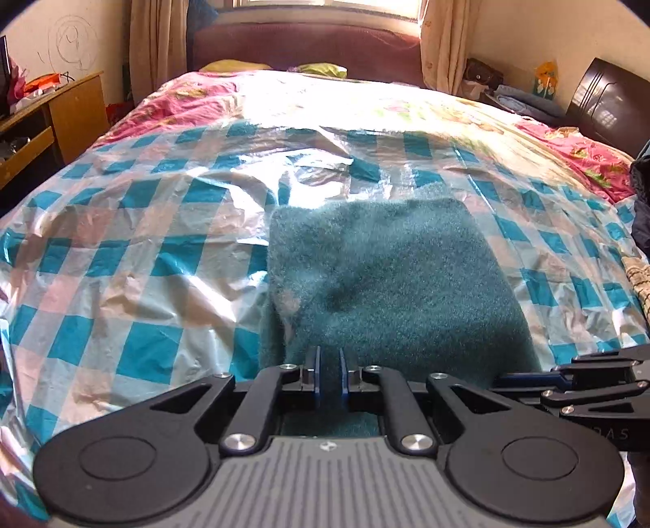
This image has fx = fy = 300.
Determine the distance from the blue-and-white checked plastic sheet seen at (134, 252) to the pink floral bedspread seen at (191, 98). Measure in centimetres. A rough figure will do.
65 cm

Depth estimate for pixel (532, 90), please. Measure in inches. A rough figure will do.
53 in

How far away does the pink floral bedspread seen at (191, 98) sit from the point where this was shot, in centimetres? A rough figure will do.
69 cm

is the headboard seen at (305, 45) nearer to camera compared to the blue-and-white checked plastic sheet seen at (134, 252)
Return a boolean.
false

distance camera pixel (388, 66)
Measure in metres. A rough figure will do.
1.61 m

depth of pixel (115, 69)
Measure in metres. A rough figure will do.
1.31 m

